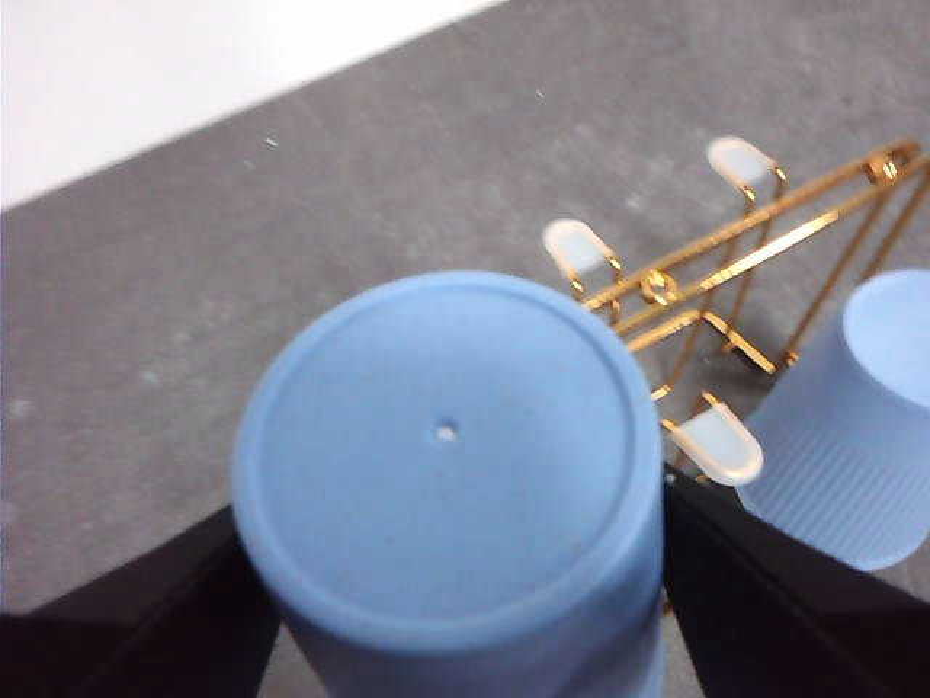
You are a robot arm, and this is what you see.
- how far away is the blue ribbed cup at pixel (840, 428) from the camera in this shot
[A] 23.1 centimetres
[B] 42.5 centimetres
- A
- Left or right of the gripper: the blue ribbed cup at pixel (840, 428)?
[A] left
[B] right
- B
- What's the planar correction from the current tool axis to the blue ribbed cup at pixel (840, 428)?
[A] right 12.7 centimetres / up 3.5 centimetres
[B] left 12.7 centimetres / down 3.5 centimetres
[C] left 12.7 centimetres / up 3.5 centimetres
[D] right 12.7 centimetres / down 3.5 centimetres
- D
